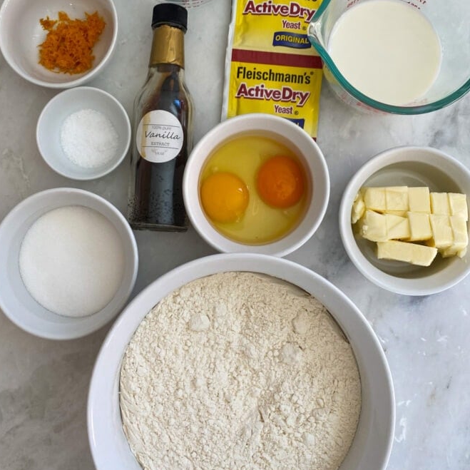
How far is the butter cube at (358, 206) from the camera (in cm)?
42.7
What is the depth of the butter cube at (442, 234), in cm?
41.5
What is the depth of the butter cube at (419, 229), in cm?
41.4
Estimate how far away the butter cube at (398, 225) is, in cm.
41.5
